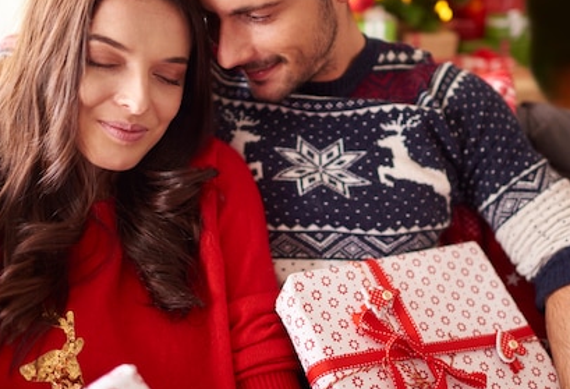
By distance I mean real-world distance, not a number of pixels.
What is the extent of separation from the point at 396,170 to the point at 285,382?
479 mm

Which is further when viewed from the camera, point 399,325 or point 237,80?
point 237,80

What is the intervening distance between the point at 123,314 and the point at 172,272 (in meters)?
0.10

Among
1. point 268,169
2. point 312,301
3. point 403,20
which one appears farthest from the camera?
point 403,20

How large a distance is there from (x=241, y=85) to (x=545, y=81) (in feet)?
9.64

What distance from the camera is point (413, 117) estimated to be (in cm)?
132

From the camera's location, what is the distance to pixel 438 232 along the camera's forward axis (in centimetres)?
135

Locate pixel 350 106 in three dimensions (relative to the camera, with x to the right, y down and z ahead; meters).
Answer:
(0.14, -0.18, 1.34)

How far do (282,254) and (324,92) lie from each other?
0.36 metres

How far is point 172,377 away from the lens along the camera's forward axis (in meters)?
1.06

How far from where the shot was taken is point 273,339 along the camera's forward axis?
1139 millimetres

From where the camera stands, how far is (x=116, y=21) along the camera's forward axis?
1019mm

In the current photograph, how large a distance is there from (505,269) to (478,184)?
0.68 feet

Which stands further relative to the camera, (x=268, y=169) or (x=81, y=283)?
(x=268, y=169)

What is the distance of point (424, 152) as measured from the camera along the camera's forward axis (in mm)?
1316

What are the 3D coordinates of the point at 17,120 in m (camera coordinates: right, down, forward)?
(-0.43, -0.12, 1.06)

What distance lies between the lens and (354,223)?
128 cm

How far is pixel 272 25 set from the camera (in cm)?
124

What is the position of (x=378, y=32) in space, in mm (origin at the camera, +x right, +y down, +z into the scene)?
(357, -616, 2435)

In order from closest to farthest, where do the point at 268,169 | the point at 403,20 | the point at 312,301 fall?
the point at 312,301, the point at 268,169, the point at 403,20

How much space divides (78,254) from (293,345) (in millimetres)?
395

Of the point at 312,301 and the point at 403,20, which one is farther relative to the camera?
the point at 403,20

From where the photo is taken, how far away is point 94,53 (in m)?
1.03
